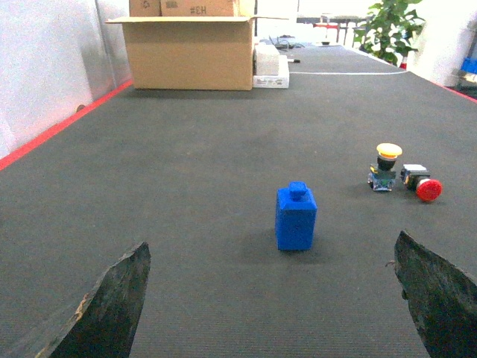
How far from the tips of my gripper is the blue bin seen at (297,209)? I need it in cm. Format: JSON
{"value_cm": 27.7}
